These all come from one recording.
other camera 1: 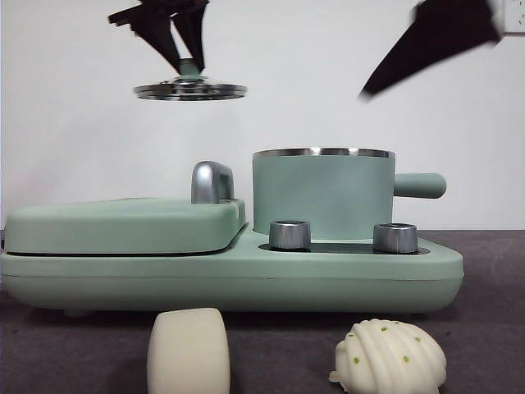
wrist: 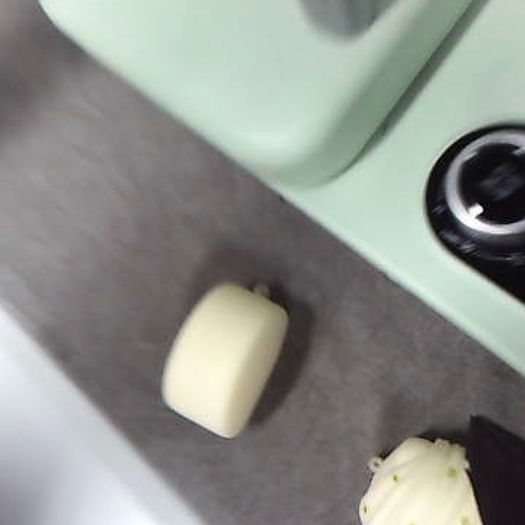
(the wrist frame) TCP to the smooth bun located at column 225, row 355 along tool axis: 0.147 m
